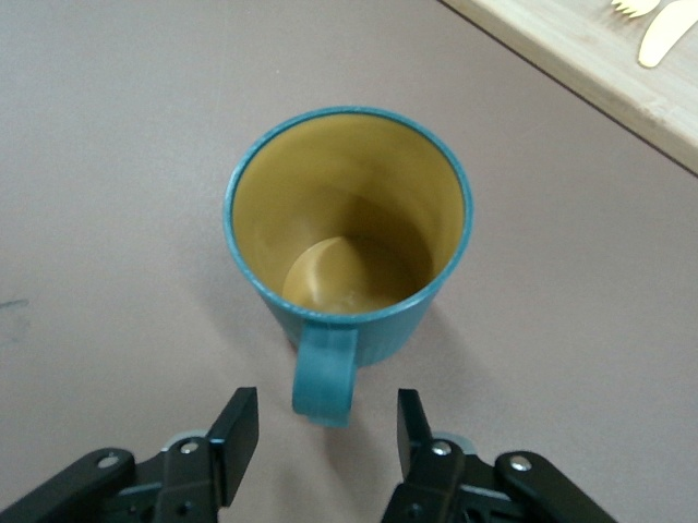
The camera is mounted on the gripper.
Distance of the surface at (x=75, y=155) from the lens? Tell me briefly.

I'd estimate 10.5 in.

Find the distance between the cup @ (x=349, y=229) and the camera. Tell me briefly.

It's roughly 9.1 in from the lens.

In this picture, how far from the camera is the surface at (x=51, y=412)? Tell me briefly.

About 8.0 in.

how about the surface at (x=638, y=136), is it farther than 5 in from the camera
Write 1 for yes and 0 for no.

1

I want to know how far the surface at (x=469, y=173) is from the camera. Tell me briefly.

10.3 in from the camera.

how far is the surface at (x=563, y=199) from the cup @ (x=349, y=229) in real life
Tell me briefly.

About 5.2 in apart.

From the camera's point of view, is the surface at (x=563, y=199) or the surface at (x=326, y=344) farther away? Tell me briefly.

It would be the surface at (x=563, y=199).

